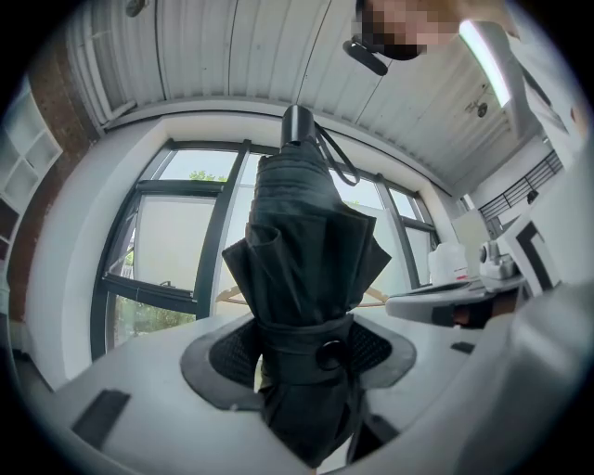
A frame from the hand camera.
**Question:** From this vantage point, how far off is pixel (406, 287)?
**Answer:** 1.069 m

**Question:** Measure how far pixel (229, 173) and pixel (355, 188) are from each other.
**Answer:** 1.291 m

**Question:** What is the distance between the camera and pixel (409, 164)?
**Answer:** 1.483 m

